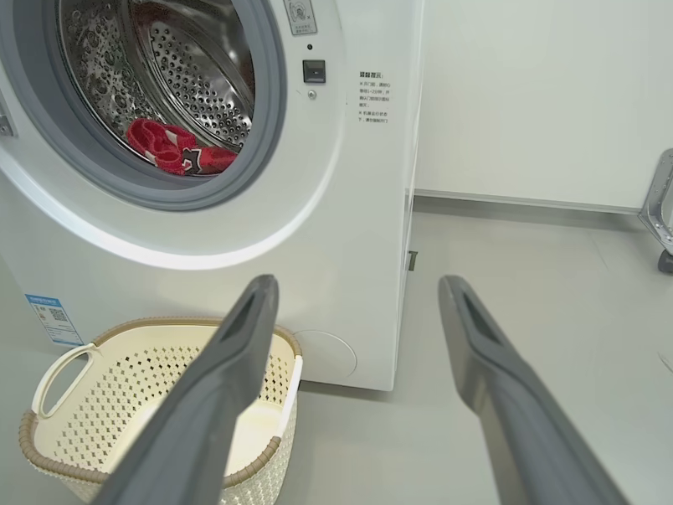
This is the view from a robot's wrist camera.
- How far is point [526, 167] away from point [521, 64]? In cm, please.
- 22.8 cm
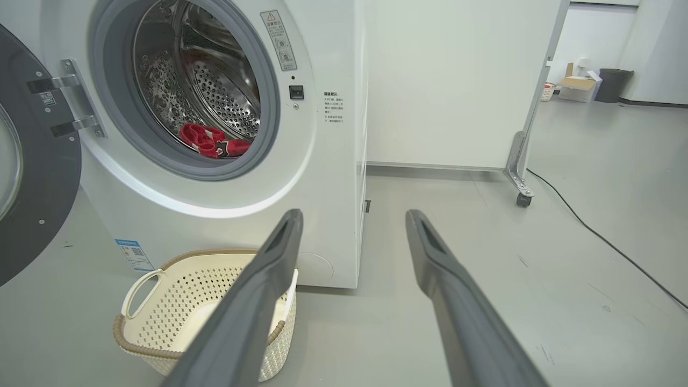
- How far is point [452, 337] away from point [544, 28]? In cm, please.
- 102.7 cm
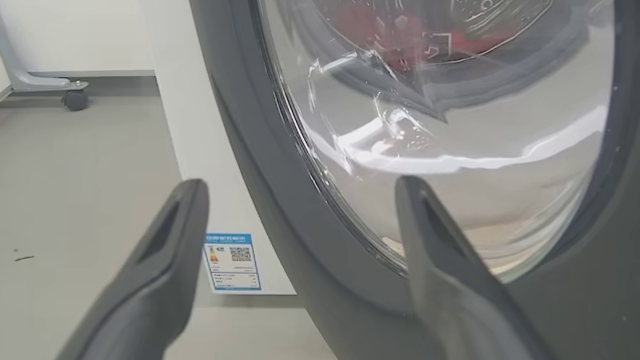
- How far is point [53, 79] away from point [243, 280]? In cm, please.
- 74.2 cm
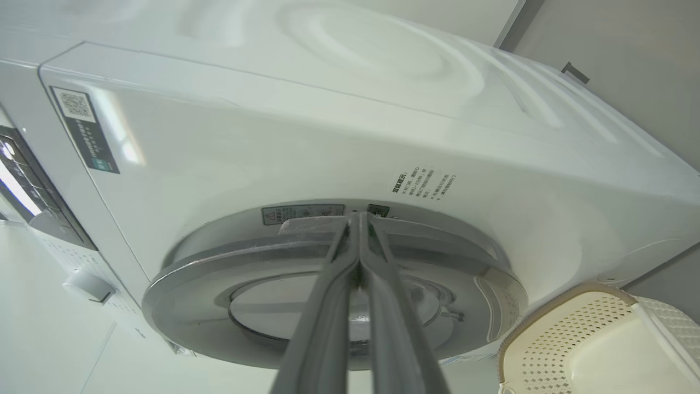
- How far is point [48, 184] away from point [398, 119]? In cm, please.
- 25.3 cm
